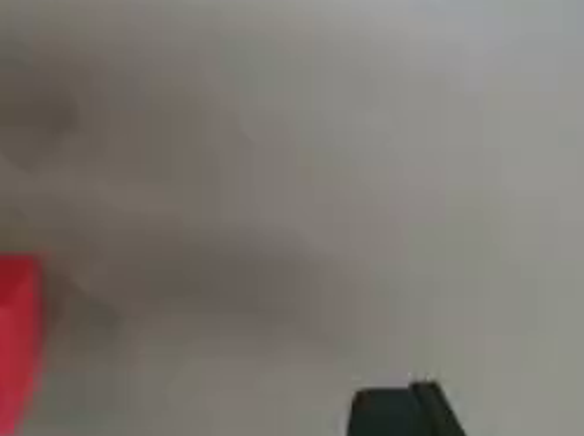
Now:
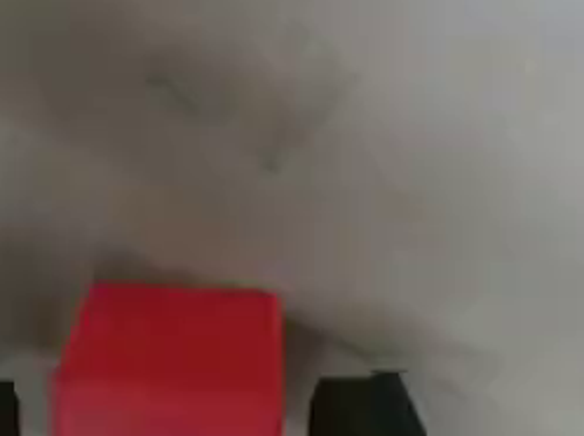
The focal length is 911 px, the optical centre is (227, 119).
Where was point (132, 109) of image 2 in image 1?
out of view
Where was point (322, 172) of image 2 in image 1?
[61, 174]
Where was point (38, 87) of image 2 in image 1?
out of view
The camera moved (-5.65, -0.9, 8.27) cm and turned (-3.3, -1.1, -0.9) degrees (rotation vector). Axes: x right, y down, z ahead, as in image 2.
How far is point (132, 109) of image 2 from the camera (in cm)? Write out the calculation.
In image 1: out of view, so can't triangulate
Estimated depth ≈ 15.8 cm
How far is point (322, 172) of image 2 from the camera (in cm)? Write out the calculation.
In image 1: (61, 174)
Lens distortion: small
Corrected for the turn = (61, 174) rotated by (3.3, 1.1, 0.9) degrees = (79, 119)
Parallax in x = 79 − 322 = -243 px
Pixels from centre = 79 − 227 = -148 px
Depth = (focal length × move right − pixels from centre × move ahead) ÷ parallax = (911 × (-5.65) − (-148) × 8.27) ÷ (-243) = (-5147.15 − (-1223.96)) ÷ (-243) = -3923.19 ÷ (-243) = 16.1 cm
